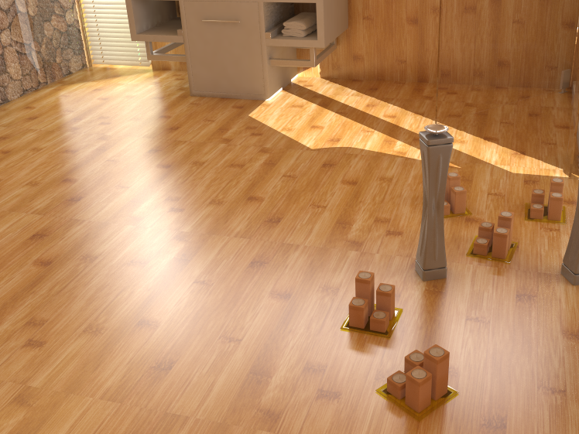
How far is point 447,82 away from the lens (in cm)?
318

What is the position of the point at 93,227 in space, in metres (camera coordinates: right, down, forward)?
(-0.71, 0.04, 2.53)

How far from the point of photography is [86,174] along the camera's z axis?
2978mm

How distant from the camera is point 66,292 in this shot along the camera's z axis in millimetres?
2149

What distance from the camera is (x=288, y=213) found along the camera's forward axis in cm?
254

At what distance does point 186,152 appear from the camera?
124 inches

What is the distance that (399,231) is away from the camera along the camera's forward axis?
2367 millimetres

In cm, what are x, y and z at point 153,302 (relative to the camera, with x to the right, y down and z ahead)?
(-40, 25, 207)

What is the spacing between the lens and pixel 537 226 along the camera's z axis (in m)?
2.34

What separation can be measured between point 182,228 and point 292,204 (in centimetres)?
42

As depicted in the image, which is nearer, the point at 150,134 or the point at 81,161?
the point at 81,161

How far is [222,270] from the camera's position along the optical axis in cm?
221

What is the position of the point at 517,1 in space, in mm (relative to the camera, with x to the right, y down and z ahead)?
(1097, -1039, 3226)

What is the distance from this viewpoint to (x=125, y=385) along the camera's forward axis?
174 cm

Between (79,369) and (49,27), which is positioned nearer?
(79,369)

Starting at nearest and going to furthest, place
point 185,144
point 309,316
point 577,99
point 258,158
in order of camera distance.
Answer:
point 309,316 → point 577,99 → point 258,158 → point 185,144

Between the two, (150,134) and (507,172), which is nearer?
(507,172)

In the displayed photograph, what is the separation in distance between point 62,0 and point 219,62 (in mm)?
1240

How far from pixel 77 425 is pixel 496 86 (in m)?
2.57

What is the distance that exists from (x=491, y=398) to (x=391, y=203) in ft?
3.51

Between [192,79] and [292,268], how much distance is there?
2.01 metres

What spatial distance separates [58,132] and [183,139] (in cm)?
67

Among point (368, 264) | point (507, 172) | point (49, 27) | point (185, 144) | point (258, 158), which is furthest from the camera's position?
point (49, 27)
